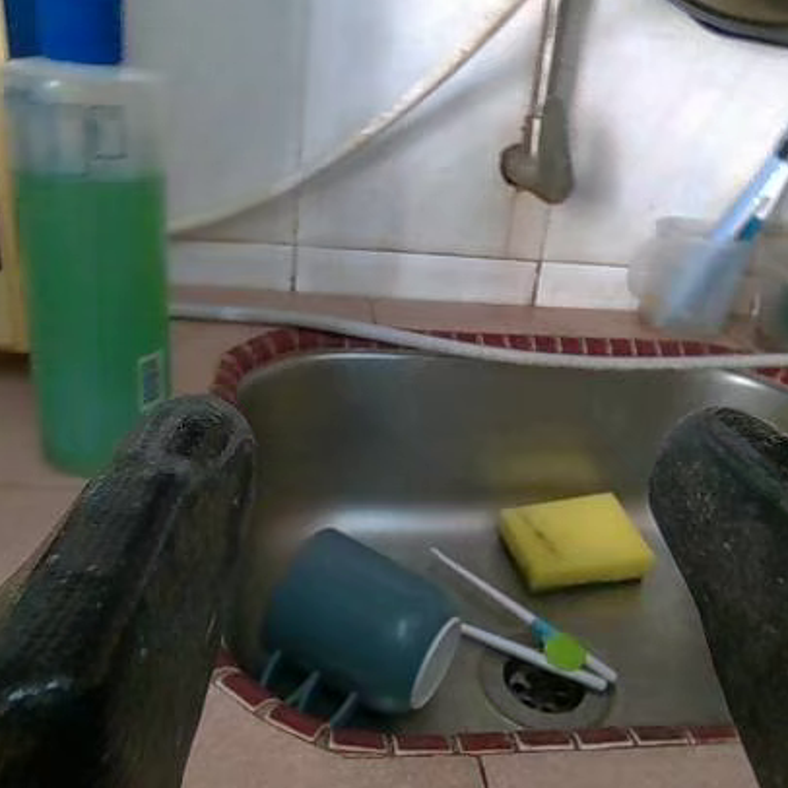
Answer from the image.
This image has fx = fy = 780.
How far away from the viewer does the blue-grey cup sit?
A: 143.2 cm
B: 43.1 cm
C: 261.2 cm
D: 78.6 cm
B
Along its longest axis, how long is the yellow sponge?
A: 9.9 cm
B: 4.9 cm
A
How far does the toothbrush lie from the point of view of this shot?
A: 29.4 cm
B: 83.8 cm
C: 49.6 cm
C
